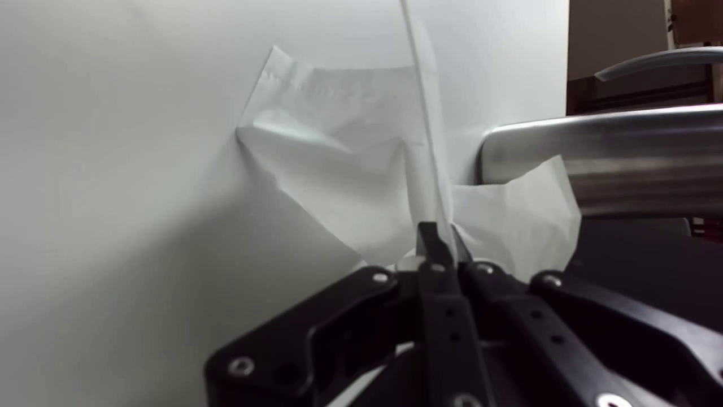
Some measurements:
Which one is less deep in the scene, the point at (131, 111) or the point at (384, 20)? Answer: the point at (131, 111)
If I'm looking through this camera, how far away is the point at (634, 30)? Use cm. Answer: 198.4 cm
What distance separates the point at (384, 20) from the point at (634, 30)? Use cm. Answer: 221.7 cm
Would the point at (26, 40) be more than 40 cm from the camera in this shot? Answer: no
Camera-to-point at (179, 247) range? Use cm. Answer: 20.7 cm
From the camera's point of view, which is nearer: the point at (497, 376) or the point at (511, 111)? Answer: the point at (497, 376)
